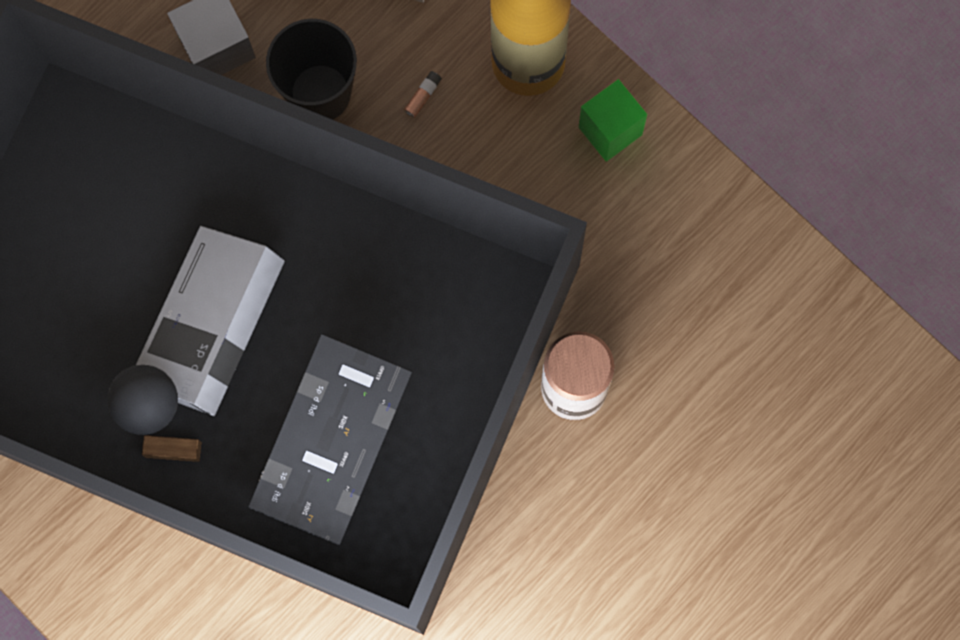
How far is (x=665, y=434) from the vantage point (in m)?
1.878

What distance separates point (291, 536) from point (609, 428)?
331 millimetres

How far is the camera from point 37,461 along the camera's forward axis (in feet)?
5.606

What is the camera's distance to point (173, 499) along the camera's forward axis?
1.868m

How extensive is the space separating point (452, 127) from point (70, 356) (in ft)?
1.477

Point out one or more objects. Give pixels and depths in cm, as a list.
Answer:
- can (577, 375): 176.8 cm
- box (211, 315): 184.6 cm

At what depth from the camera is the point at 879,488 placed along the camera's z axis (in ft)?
6.118

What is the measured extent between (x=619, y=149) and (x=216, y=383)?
470 millimetres

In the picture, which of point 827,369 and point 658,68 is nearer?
point 827,369

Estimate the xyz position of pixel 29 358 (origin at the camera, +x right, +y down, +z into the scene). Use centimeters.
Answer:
(-45.1, 3.9, 189.9)

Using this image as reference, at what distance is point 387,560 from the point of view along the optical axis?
1.853m

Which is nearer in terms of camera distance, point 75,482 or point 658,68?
point 75,482

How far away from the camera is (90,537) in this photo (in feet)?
6.116

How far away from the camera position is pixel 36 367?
74.68 inches

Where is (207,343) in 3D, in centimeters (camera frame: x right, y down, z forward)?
(-26.4, 2.3, 183.6)

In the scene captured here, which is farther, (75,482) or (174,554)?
(174,554)

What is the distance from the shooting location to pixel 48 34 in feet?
6.074

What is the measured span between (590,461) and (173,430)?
414mm
